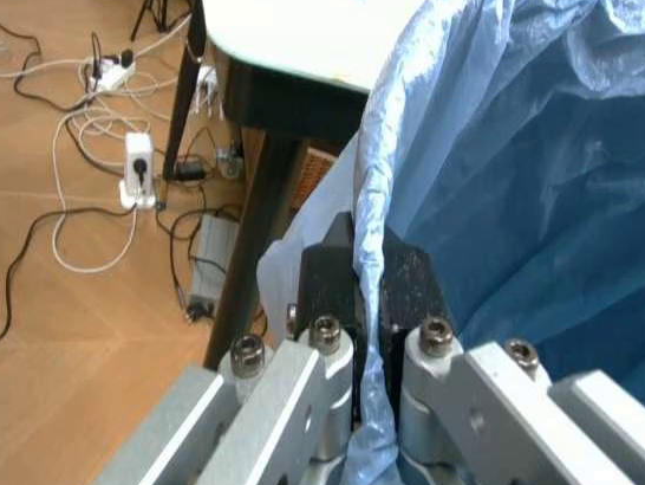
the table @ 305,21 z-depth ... 28.3 centimeters
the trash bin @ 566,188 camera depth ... 19.1 centimeters
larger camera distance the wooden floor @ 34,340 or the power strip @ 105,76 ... the power strip
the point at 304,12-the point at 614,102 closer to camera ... the point at 614,102
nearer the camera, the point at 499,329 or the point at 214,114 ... the point at 499,329
